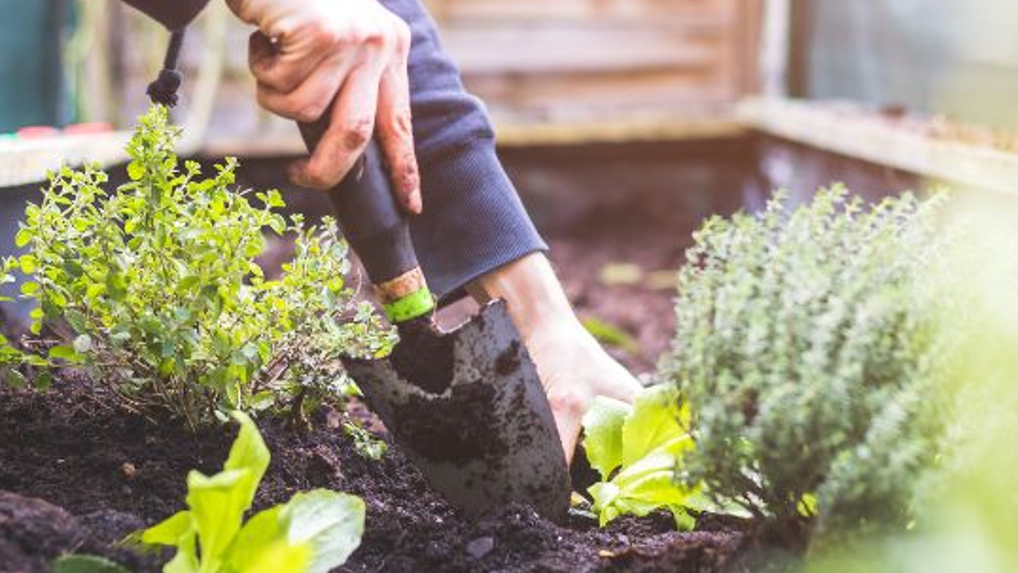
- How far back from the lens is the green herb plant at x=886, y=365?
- Around 87 cm.
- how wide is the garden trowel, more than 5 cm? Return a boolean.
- True
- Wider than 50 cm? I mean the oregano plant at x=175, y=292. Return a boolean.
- False
